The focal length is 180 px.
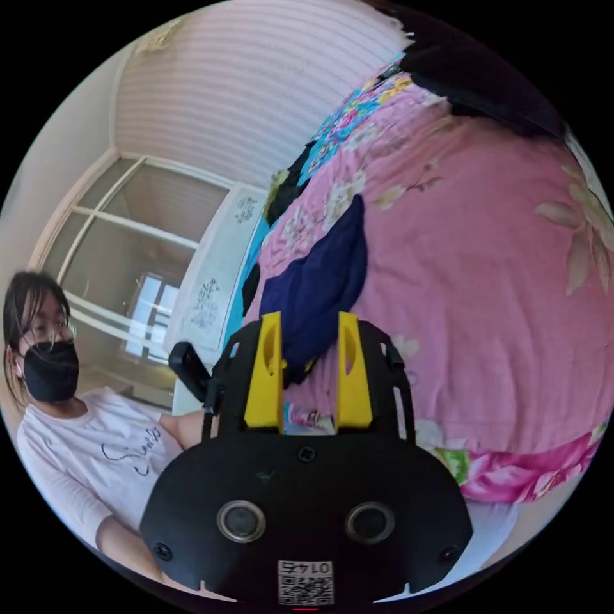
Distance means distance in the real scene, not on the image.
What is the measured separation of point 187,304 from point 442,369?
5.017 ft

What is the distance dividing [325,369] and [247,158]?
2.115m

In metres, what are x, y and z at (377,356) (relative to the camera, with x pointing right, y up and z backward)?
(0.035, -0.022, -0.082)

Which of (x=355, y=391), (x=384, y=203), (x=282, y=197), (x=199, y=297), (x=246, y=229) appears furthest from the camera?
(x=246, y=229)

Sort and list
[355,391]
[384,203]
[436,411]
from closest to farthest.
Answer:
1. [355,391]
2. [436,411]
3. [384,203]

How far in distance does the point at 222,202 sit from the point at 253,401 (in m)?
2.051

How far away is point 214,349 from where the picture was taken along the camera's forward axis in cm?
125.0

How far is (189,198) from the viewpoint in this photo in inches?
68.17

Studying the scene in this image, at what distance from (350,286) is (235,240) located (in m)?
1.571

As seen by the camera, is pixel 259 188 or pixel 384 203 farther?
pixel 259 188

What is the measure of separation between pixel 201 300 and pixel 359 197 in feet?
4.473

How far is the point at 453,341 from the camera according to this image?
0.390ft

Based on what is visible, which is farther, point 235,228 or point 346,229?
point 235,228

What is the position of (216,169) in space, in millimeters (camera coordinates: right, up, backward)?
(-990, 1582, -1494)

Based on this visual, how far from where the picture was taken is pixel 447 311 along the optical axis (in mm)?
130

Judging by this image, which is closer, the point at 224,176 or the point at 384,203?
the point at 384,203

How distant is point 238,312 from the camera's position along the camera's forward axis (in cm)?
111.8

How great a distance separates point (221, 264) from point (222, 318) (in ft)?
1.527

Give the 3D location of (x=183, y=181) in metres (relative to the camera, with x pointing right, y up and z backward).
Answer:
(-1.464, 1.563, -1.521)

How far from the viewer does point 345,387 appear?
0.229ft

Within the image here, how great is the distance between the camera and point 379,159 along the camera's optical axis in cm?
27.0

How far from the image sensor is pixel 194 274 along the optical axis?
1306 millimetres

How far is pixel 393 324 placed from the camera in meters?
0.178
